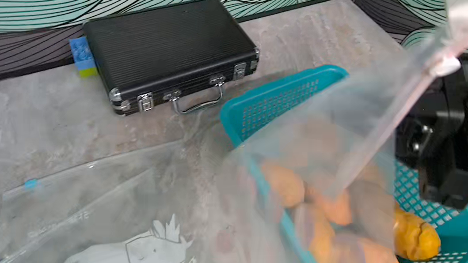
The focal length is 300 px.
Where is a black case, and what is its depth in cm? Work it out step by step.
Position in the image: (169, 52)
Edges: (98, 73), (254, 44)
Apparent size = √((254 - 98)² + (73 - 44)²) = 159 px
Real size ≈ 29.9 cm
Depth = focal length · real size / apparent size = 300 · 29.9 / 159 = 56.4 cm
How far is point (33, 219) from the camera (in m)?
0.427
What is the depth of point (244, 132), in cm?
51.7
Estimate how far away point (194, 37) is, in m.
0.605
